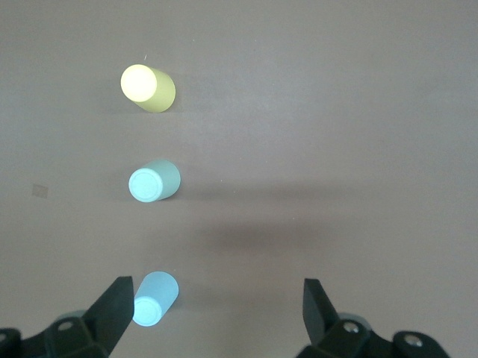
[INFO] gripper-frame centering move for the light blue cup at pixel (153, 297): left 13.7 centimeters; down 18.1 centimeters
